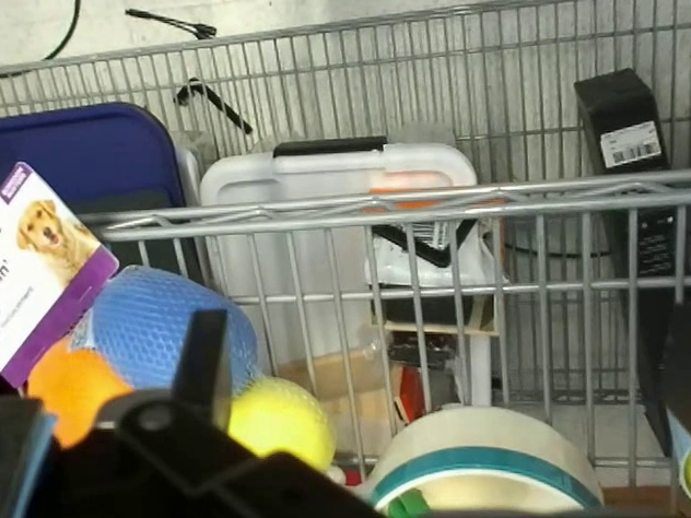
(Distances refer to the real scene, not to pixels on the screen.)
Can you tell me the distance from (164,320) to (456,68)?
677 mm

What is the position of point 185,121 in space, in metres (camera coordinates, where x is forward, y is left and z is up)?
(1.060, 0.215, 0.184)

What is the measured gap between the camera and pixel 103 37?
1.101 meters

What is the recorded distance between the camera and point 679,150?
3.039ft

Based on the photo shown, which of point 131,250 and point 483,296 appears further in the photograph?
point 483,296

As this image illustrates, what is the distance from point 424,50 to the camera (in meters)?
0.954

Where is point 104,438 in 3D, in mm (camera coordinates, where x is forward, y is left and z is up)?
(115, 35, -26)

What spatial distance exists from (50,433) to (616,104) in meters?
0.774

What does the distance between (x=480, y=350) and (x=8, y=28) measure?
79.9cm

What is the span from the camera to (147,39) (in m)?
1.090

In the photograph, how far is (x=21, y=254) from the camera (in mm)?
406

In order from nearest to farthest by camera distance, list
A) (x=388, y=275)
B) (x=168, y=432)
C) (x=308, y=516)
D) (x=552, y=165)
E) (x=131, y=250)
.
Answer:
(x=308, y=516), (x=168, y=432), (x=131, y=250), (x=388, y=275), (x=552, y=165)

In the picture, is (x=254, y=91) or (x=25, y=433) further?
(x=254, y=91)

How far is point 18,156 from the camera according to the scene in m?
0.833

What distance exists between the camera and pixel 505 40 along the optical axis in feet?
3.057

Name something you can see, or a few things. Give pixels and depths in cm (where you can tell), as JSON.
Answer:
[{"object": "wire shelf", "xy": [308, 212]}, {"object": "yellow toy", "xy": [283, 424], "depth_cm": 38.7}]

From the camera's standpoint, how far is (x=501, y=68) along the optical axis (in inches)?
37.17

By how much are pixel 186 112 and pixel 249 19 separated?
149 millimetres
